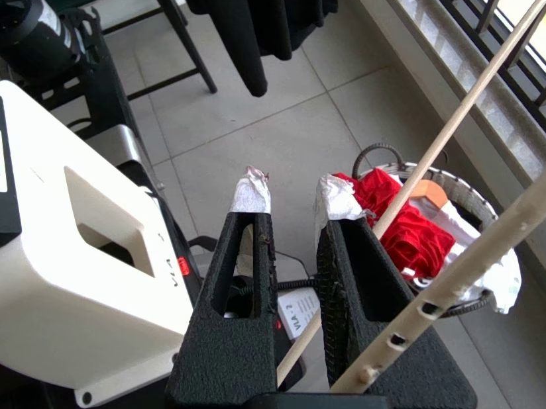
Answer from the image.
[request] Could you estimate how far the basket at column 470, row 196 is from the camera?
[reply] It's 0.975 meters away.
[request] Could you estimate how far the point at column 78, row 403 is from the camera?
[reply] It's 0.392 meters away.
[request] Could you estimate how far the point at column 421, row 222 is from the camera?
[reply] It's 0.918 meters away.
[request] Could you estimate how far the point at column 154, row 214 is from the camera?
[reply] It's 0.432 meters away.
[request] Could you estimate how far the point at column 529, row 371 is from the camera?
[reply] It's 1.116 meters away.
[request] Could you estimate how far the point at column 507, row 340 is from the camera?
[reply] It's 1.151 meters away.
